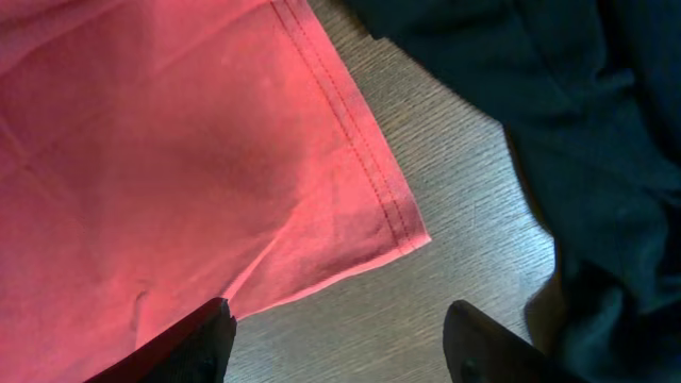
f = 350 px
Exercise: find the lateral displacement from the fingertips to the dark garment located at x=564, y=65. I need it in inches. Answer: right by 3.6
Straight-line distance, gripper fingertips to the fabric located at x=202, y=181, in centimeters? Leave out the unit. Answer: 11.4
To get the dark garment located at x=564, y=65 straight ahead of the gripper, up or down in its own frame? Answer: up
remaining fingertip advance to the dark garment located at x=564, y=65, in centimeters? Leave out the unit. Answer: 7.6
